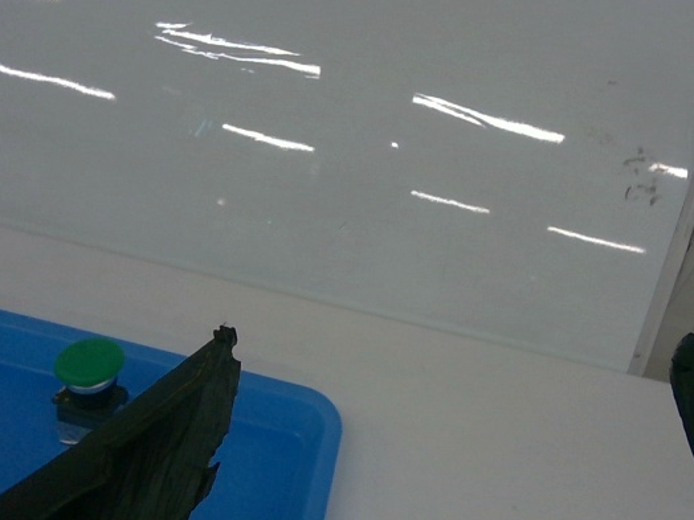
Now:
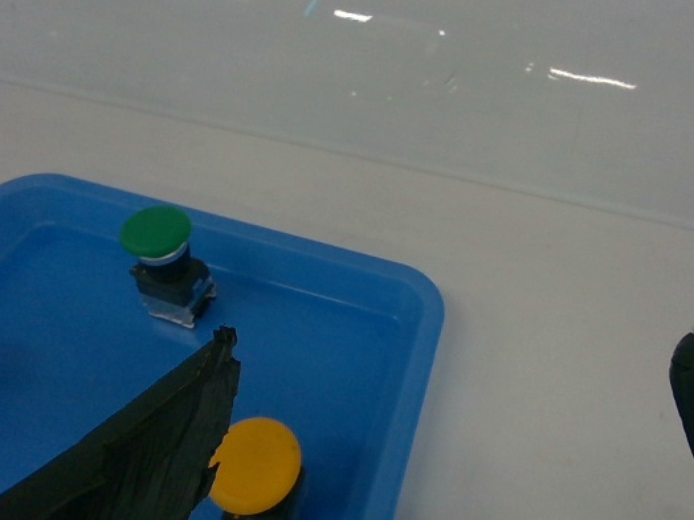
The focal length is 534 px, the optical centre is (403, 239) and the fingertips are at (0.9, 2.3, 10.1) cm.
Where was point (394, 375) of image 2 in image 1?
[299, 488]
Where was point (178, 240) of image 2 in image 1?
[112, 370]
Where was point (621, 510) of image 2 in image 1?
out of view
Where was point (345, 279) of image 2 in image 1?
[253, 402]
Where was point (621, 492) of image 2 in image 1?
out of view
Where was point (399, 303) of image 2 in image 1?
[302, 422]
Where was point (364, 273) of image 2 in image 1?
[272, 395]
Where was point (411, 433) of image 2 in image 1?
out of view
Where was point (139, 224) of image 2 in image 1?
[75, 355]
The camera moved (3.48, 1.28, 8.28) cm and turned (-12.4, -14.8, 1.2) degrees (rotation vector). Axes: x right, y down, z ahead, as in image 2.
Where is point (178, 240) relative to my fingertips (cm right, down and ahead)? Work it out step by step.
In image 1: (112, 370)
Lens distortion: small
Corrected for the turn = (112, 370) rotated by (12.4, 14.8, -1.2) degrees = (279, 249)
Shift in x = 279 − 178 = 101 px
Pixels from centre = 279 − 403 = -124 px
Depth = (focal length × move right − pixels from centre × move ahead) ÷ shift = (534 × 3.48 − (-124) × 8.28) ÷ 101 = (1858.32 − (-1026.72)) ÷ 101 = 2885.04 ÷ 101 = 28.6 cm
Right of the camera = (x − centre x) × depth ÷ focal length = (178 − 403) × 28.6 ÷ 534 = -12.1 cm
Down from the camera = (y − centre y) × depth ÷ focal length = (240 − 239) × 28.6 ÷ 534 = 0.1 cm
Offset = (right, down, depth) − fingertips = (-12.1, 0.1, 28.6) − (0.9, 2.3, 10.1) = (-13.0, -2.2, 18.5) cm
Would the fingertips close on that exact spot? no
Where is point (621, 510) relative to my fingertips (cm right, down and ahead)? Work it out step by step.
In image 1: out of view, so can't triangulate
Depth ≈ 28.9 cm
Right of the camera ≈ 11.9 cm
Down from the camera ≈ 14.8 cm
Offset = (right, down, depth) − fingertips = (11.9, 14.8, 28.9) − (0.9, 2.3, 10.1) = (11.0, 12.5, 18.8) cm
Would the fingertips close on that exact spot? no
